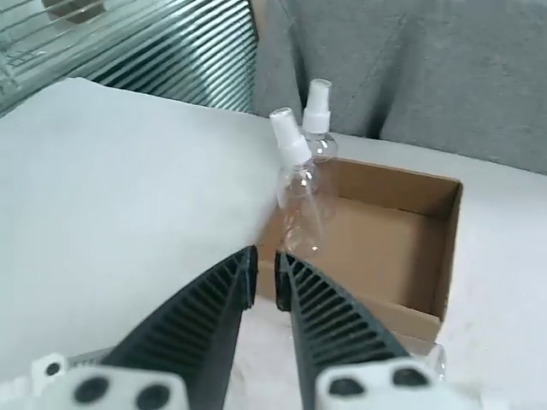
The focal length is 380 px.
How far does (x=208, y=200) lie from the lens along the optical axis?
17.35 inches

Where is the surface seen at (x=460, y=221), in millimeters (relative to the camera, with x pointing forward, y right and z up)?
(396, 184, -17)

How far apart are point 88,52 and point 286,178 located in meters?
0.660

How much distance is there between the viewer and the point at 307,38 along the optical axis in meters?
0.437

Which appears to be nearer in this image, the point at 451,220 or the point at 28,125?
the point at 451,220

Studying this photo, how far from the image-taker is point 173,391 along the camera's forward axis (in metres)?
0.069

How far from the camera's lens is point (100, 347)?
32.3cm

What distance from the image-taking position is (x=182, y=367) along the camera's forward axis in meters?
0.080

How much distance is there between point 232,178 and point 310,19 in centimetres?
19.6

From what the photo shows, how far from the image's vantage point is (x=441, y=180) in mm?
355

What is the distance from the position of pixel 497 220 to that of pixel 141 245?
1.195 feet

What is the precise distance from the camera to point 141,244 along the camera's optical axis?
39.9cm

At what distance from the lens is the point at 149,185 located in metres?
0.464

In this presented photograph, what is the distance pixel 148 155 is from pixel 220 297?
43.8 centimetres

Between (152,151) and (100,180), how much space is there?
75 mm

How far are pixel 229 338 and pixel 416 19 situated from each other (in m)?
0.356

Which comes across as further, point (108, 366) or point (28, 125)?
point (28, 125)

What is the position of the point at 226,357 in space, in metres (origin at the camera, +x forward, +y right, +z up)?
(0.103, -0.014, -0.041)

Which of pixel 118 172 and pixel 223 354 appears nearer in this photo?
pixel 223 354

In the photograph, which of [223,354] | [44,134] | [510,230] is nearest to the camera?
[223,354]

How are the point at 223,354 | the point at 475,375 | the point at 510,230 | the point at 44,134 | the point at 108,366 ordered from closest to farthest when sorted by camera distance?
1. the point at 108,366
2. the point at 223,354
3. the point at 475,375
4. the point at 510,230
5. the point at 44,134

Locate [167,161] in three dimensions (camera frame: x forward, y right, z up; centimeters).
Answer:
(49.6, -14.5, 5.7)

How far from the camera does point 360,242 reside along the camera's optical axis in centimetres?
38.2
